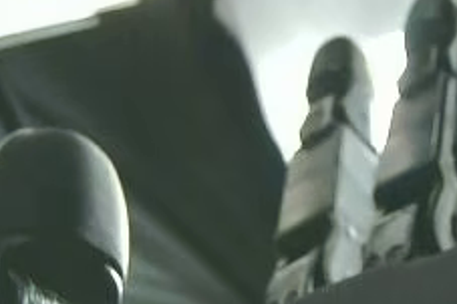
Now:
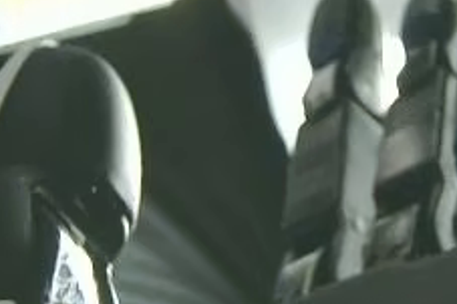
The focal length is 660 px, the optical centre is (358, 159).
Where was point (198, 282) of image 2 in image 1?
[201, 294]
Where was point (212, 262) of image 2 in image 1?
[214, 273]
